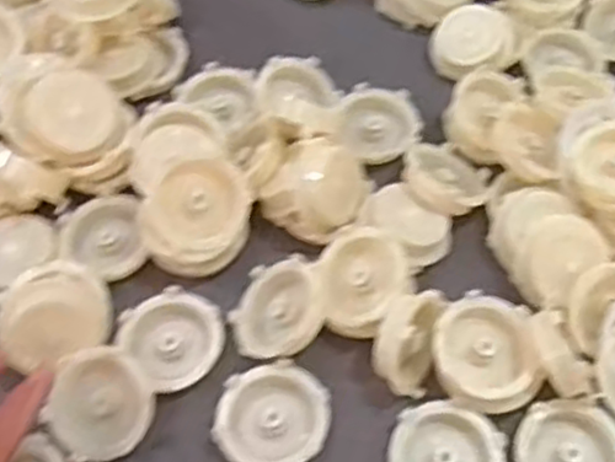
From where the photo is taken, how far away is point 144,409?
456 millimetres

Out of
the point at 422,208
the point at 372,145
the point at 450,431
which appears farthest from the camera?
the point at 372,145

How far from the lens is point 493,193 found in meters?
0.523

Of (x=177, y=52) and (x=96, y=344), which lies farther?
(x=177, y=52)

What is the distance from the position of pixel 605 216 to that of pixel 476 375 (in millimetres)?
128

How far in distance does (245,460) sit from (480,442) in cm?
12.5

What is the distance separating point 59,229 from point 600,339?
332mm

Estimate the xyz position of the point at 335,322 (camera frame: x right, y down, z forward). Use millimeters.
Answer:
(16, 52, 472)

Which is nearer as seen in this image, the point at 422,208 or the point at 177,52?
the point at 422,208

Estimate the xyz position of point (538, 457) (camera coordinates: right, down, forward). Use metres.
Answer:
(0.126, 0.123, 0.452)

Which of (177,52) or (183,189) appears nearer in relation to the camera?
(183,189)

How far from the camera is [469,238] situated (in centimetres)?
52.1

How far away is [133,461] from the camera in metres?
0.461

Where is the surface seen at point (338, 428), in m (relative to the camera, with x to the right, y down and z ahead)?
(0.018, 0.110, 0.470)

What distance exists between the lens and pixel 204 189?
495 millimetres

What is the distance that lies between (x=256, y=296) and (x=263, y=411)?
6.9cm

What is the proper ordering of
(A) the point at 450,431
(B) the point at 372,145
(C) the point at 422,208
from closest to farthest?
1. (A) the point at 450,431
2. (C) the point at 422,208
3. (B) the point at 372,145

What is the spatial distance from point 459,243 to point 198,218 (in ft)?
0.535

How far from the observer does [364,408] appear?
473mm

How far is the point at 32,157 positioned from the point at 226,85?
0.466 feet

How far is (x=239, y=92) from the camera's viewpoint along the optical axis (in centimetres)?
58.8

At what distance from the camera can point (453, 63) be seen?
1.943ft

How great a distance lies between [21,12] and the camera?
1.930 ft
